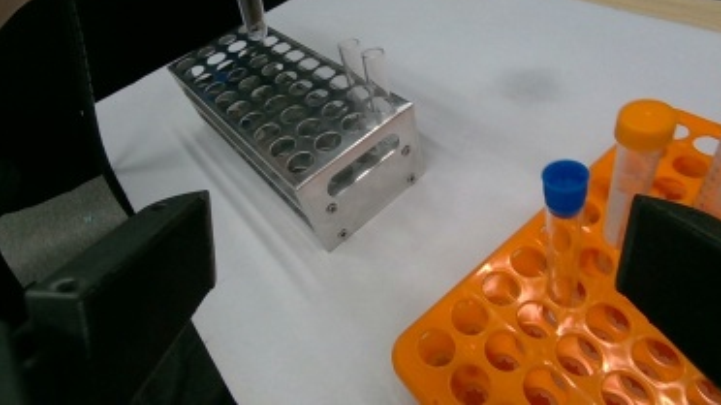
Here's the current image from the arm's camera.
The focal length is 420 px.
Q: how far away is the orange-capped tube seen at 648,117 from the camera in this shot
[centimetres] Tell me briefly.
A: 16.4 cm from the camera.
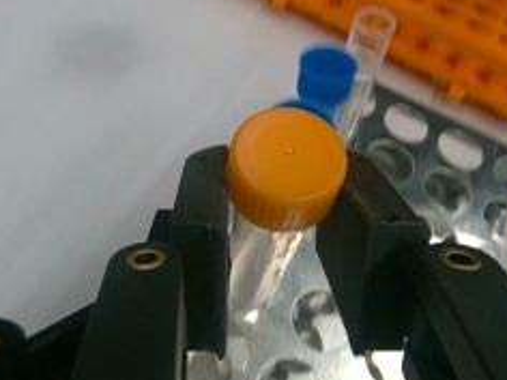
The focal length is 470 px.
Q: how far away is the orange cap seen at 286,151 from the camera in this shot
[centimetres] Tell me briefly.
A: 8.5 cm from the camera.
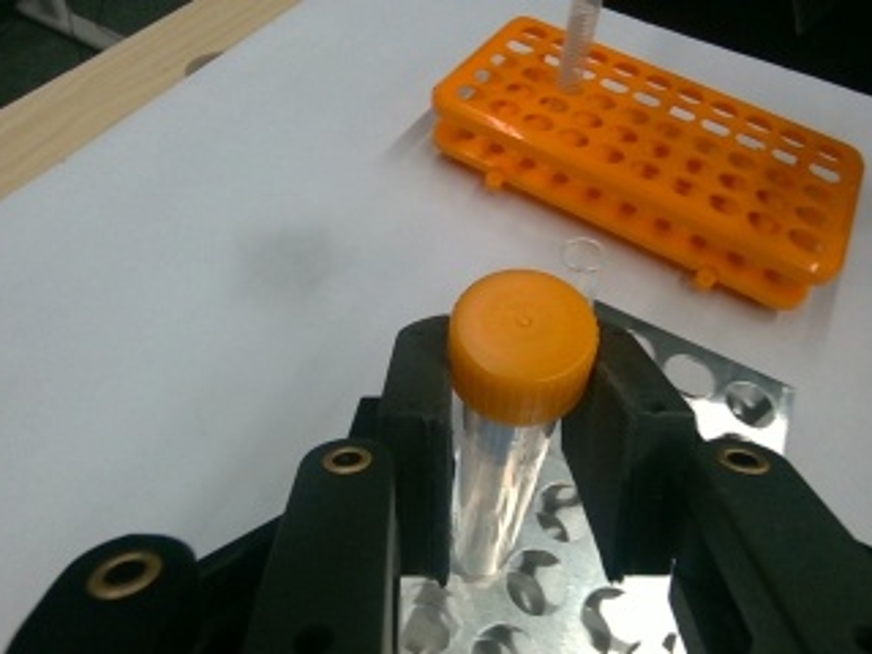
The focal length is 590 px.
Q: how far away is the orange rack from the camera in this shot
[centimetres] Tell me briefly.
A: 34.2 cm from the camera.
